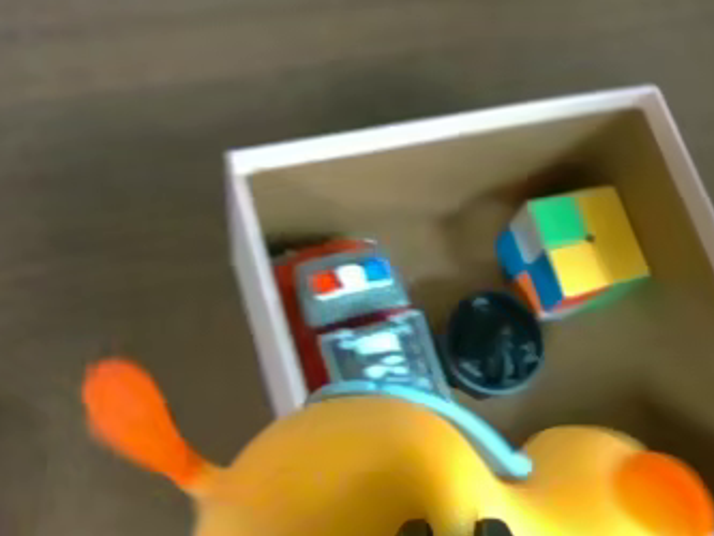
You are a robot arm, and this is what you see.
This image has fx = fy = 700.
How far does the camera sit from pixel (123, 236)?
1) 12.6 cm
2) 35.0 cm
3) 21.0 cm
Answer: 2) 35.0 cm
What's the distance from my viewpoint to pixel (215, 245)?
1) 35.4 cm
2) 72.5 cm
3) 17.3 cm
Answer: 1) 35.4 cm
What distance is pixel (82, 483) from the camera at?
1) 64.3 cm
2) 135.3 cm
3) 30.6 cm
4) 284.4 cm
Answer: 3) 30.6 cm
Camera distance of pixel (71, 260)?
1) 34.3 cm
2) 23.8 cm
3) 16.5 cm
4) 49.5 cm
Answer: 1) 34.3 cm
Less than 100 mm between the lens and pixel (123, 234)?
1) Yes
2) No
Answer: 2) No
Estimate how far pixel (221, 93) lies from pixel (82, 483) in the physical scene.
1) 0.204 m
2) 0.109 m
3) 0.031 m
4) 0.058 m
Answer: 1) 0.204 m
